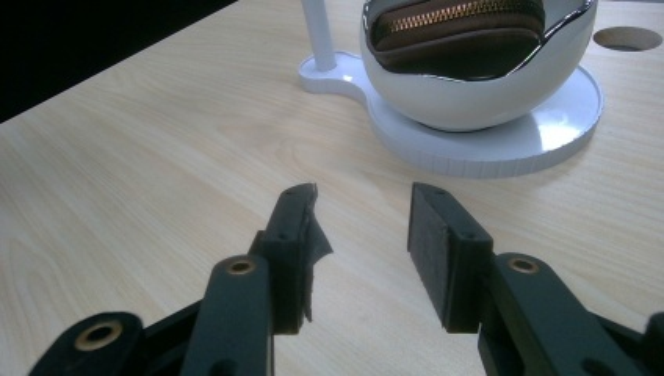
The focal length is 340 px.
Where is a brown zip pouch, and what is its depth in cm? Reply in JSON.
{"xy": [459, 39], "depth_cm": 16.5}
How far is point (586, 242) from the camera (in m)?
0.179
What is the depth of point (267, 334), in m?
0.053
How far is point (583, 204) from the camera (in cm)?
19.5
